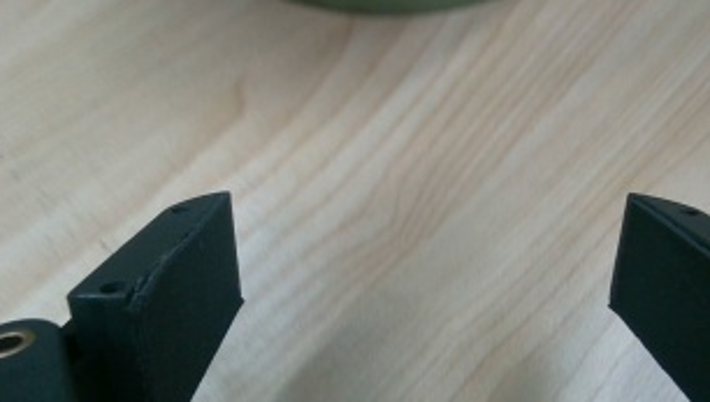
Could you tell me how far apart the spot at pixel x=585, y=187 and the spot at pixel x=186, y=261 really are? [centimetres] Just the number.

11.5

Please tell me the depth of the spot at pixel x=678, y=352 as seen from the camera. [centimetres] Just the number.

7.1

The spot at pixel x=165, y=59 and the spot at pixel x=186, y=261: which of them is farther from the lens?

spot at pixel x=165, y=59

